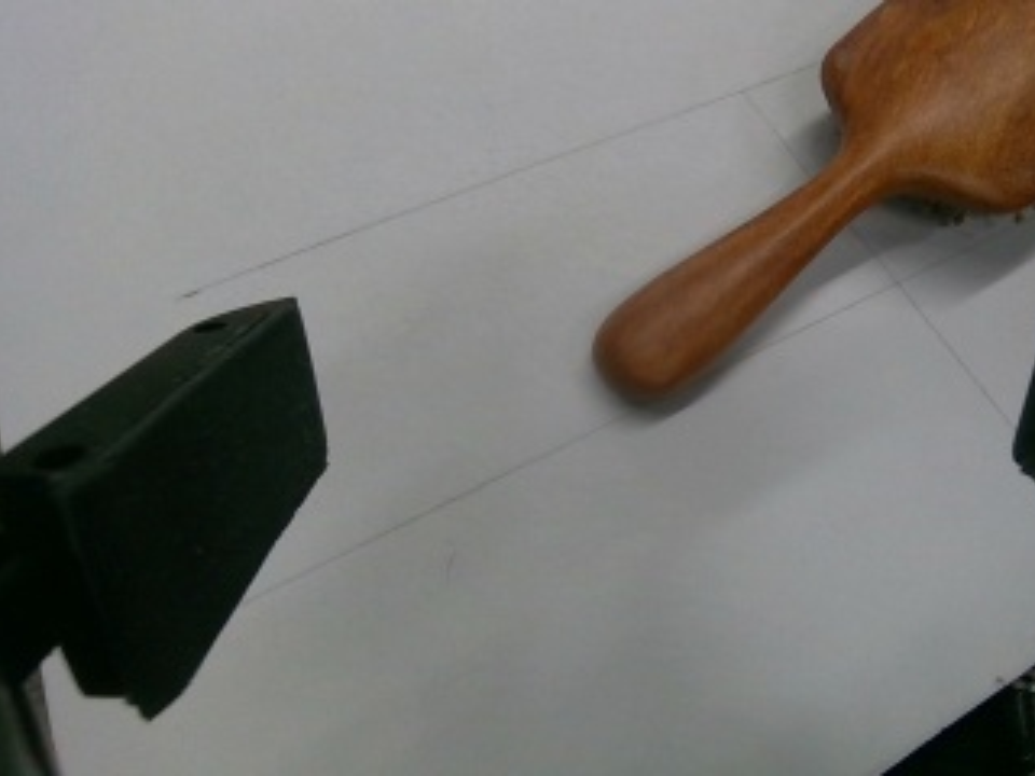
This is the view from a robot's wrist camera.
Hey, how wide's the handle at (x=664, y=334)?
24 mm
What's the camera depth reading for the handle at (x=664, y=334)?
191 mm
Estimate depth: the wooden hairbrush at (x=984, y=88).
205 mm
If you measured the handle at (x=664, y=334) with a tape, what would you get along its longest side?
101 mm
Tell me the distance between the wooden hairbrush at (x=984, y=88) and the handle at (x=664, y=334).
121 mm
